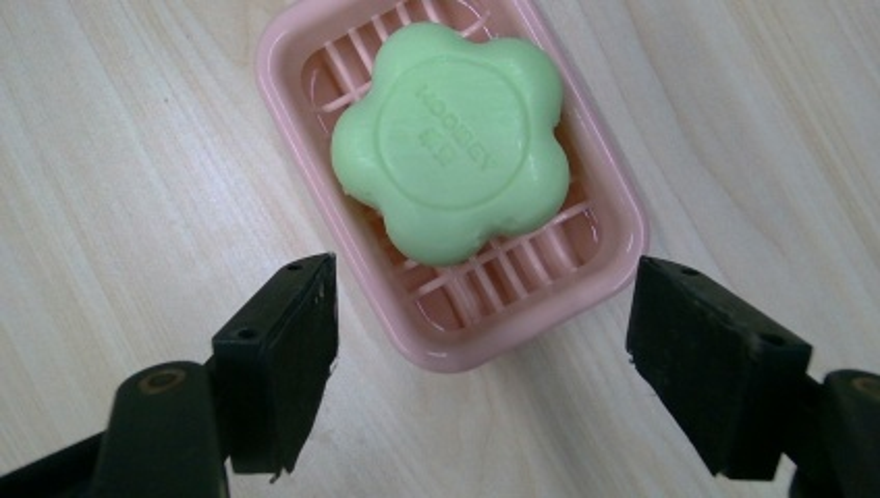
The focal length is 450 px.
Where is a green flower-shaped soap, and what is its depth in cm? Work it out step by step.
Position in the image: (451, 156)
Endpoints: (450, 30), (450, 262)
Size in the image = 262 - 30 = 232 px
Physical size ≈ 6.0 cm
Depth = focal length * physical size / size in the image = 450 * 6.0 / 232 = 11.6 cm
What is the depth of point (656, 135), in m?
0.162
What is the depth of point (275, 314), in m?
0.071
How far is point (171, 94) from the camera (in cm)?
17.1
